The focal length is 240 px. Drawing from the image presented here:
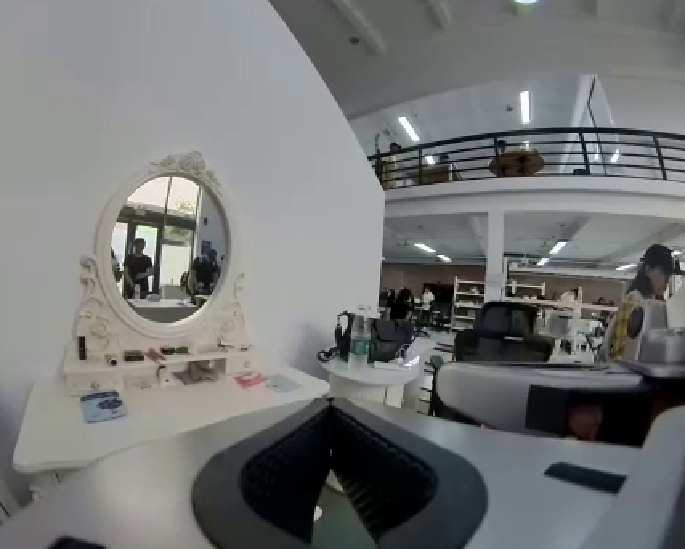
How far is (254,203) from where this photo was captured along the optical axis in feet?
3.444

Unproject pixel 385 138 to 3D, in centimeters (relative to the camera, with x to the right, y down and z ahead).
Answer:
(100.4, -308.9, 512.2)

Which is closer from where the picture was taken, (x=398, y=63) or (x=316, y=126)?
(x=316, y=126)

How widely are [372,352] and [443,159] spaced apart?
13.270 ft

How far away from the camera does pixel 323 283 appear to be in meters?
1.510

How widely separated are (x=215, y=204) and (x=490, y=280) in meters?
3.539

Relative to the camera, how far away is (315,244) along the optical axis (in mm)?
1434

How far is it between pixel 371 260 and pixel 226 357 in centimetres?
146.1

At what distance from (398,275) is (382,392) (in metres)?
5.070

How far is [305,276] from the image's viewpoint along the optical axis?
1.371m

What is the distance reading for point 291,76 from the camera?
116.5cm

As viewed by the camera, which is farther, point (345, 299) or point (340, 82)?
point (340, 82)

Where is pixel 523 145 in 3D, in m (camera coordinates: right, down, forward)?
(3.034, -2.170, 3.301)

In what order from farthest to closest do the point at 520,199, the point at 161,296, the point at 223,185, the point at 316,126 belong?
the point at 520,199
the point at 316,126
the point at 223,185
the point at 161,296

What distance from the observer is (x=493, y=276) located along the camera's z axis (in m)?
3.209

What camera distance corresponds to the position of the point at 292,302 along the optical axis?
4.255 feet

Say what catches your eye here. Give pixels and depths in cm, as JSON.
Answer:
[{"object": "table", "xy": [162, 419], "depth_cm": 48.2}]

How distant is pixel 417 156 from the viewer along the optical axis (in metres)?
4.057
